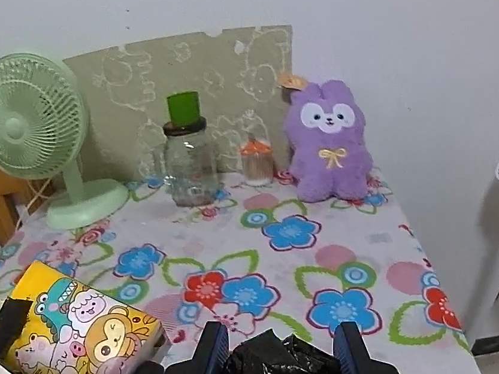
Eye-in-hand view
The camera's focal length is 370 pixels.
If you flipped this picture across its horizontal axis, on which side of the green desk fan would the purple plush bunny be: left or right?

right

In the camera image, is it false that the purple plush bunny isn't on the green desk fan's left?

no

